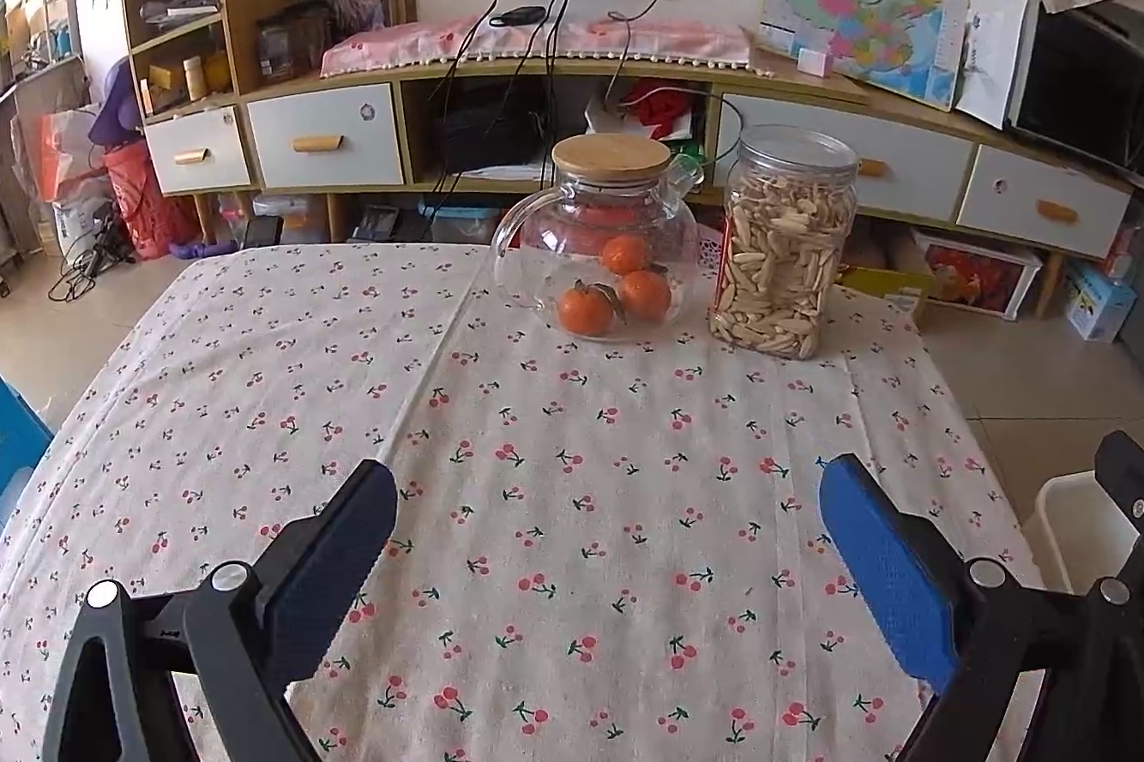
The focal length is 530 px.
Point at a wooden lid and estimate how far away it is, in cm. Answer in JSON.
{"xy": [602, 159], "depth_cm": 34.7}
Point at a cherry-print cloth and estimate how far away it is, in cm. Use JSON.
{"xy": [611, 597], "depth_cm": 23.7}
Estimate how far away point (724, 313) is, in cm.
38.3
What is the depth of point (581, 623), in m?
0.224
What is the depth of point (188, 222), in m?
1.113
